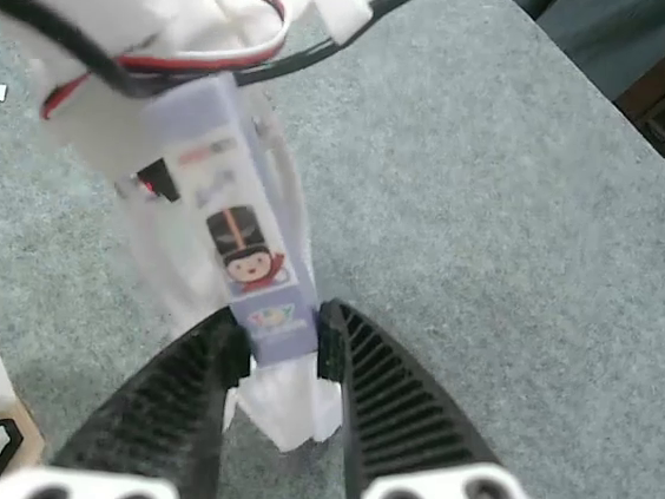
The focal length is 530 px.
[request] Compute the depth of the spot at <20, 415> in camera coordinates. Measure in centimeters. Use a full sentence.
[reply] The spot at <20, 415> lies at roughly 29.2 cm from the camera.
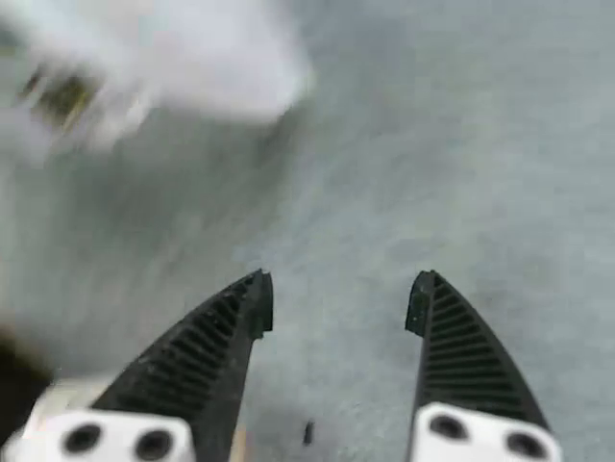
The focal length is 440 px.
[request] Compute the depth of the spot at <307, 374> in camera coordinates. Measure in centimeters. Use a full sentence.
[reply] The spot at <307, 374> lies at roughly 25.2 cm from the camera.
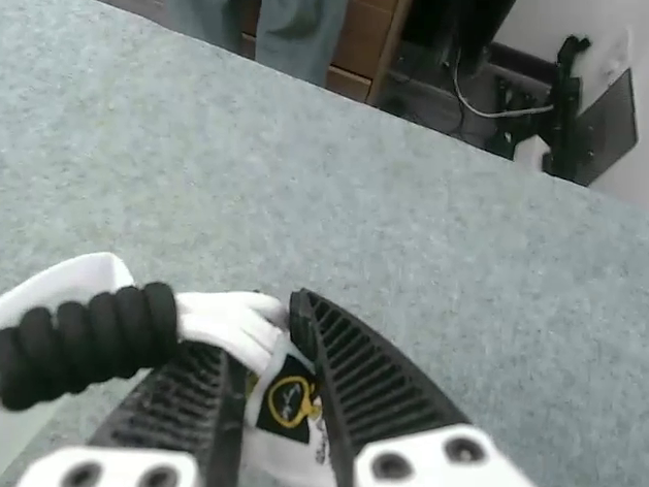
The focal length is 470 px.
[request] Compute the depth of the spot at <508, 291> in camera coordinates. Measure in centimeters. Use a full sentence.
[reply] The spot at <508, 291> lies at roughly 38.3 cm from the camera.
